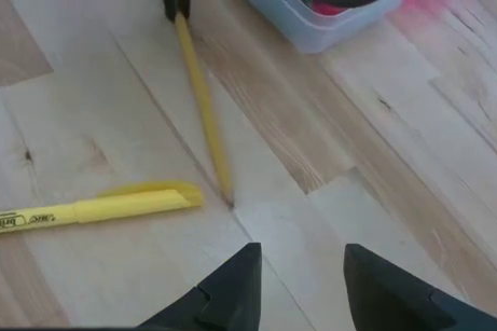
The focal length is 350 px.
> Imagine wiping the image blank with a sideways stroke beginning at the left border. Does the highlighter near column 66, row 216 vanish ahead of the centre point?
a. yes
b. no
a
> Is the gripper's horizontal pixel coordinate smaller or larger than the highlighter near column 66, row 216's, when x is measured from the right edge of the camera image?
a. larger
b. smaller
b
